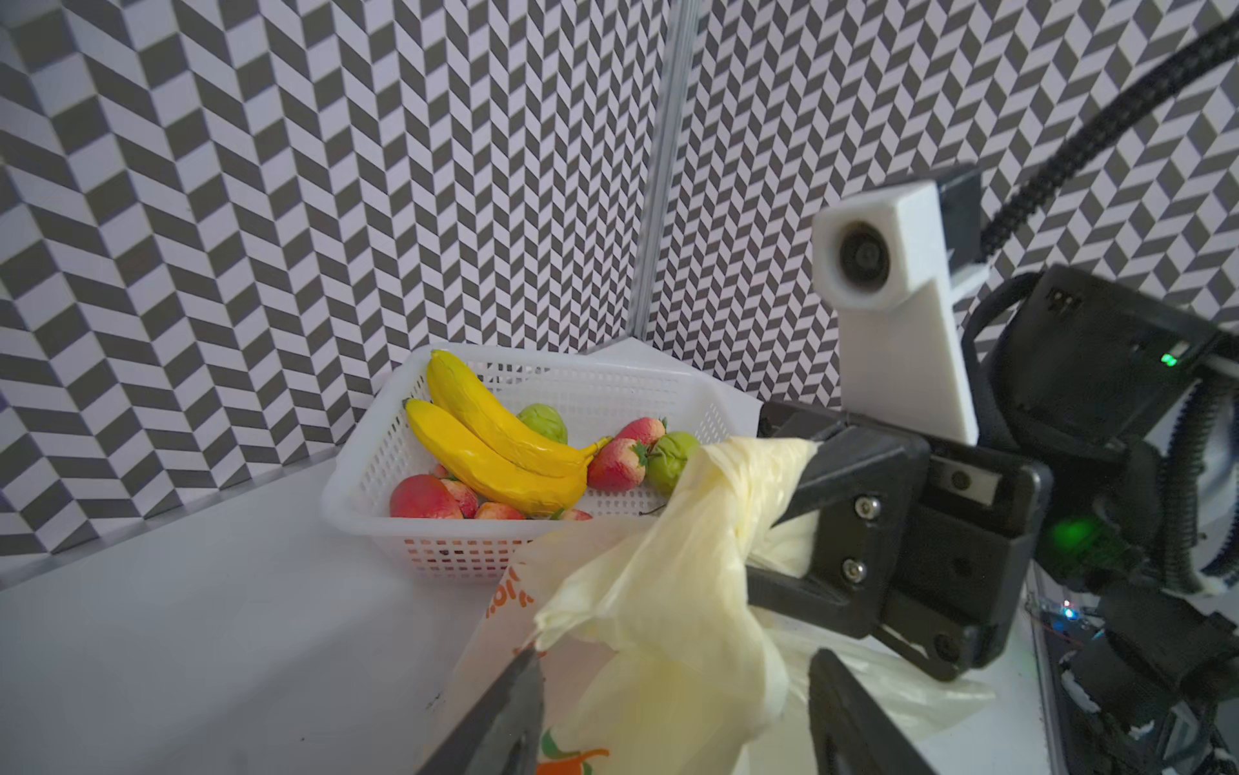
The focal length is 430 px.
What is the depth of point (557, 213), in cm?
63.1
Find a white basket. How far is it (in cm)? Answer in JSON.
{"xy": [600, 396], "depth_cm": 53.7}
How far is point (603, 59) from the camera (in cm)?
58.3
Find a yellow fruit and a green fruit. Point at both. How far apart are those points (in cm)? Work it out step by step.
Yellow fruit: at (535, 493), depth ≈ 41.2 cm
Green fruit: at (539, 415), depth ≈ 47.3 cm
Gap across the image ≈ 7.2 cm
Depth gap = 47.3 - 41.2 = 6.1 cm
Distance = sqrt(gap across the image^2 + depth gap^2) = sqrt(7.2^2 + 6.1^2) = 9.4 cm
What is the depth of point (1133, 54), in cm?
45.8
